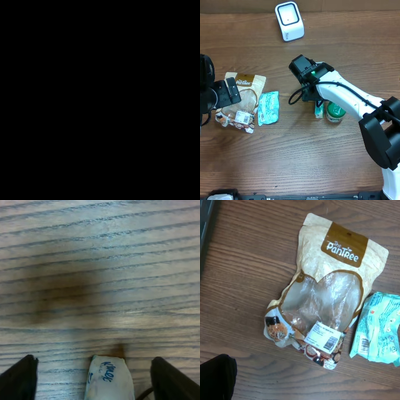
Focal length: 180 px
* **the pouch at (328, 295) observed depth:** 28 centimeters
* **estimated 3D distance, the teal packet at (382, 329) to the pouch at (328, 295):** 10 centimeters
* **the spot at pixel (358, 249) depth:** 29 centimeters
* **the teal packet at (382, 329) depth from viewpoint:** 28 centimeters
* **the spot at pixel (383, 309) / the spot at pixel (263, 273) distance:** 20 centimeters
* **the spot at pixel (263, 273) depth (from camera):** 31 centimeters
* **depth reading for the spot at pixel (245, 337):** 31 centimeters
